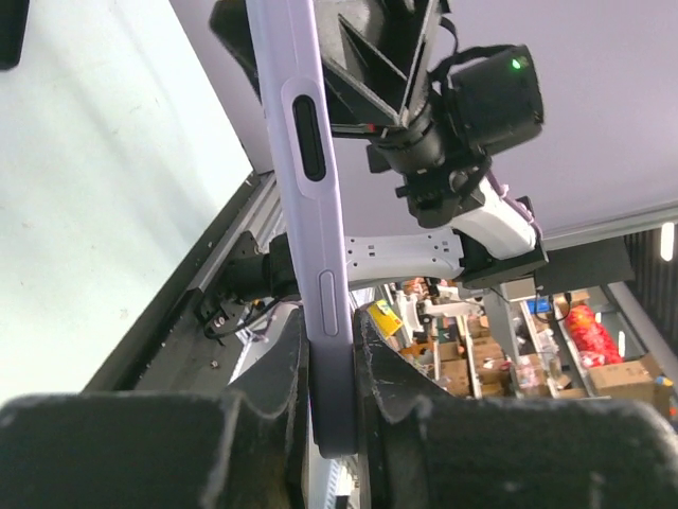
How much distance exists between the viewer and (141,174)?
0.486m

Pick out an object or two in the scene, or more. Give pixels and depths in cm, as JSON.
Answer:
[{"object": "lilac case", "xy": [307, 213], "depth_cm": 10.3}]

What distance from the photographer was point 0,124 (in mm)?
343

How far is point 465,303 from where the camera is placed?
1.546 metres

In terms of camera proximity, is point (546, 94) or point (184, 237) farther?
point (546, 94)

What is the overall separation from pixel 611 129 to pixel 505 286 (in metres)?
0.466

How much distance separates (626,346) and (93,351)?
5417 mm

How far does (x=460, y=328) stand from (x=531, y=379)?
1.326 metres

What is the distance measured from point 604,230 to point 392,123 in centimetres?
79.9

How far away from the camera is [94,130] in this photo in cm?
43.5

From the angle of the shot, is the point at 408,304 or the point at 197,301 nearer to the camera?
the point at 197,301

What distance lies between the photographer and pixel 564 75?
687mm

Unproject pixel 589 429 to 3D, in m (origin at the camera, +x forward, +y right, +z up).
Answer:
(0.032, 0.019, -0.013)

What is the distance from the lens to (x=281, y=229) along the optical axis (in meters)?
0.804

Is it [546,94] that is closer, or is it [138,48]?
[138,48]

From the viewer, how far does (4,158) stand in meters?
0.340

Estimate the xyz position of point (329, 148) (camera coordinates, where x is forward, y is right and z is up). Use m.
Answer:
(0.100, -0.003, 0.026)

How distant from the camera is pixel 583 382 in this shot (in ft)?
13.627
